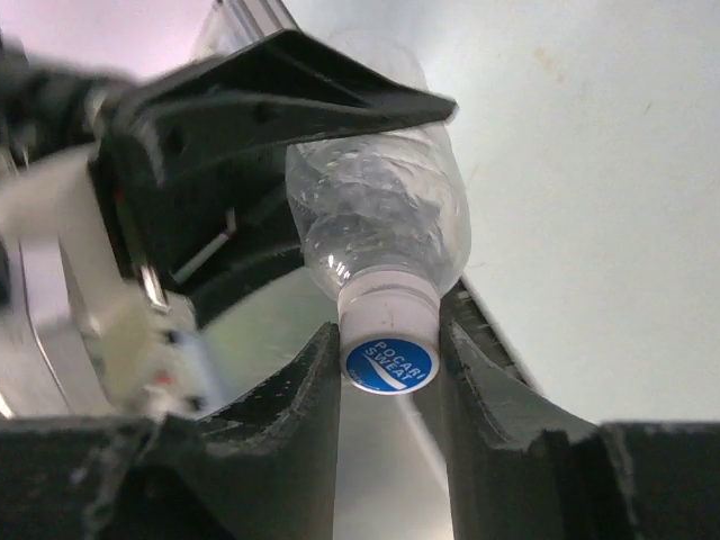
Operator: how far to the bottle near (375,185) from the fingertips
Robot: 2.1 in
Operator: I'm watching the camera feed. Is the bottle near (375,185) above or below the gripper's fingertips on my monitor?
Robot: above
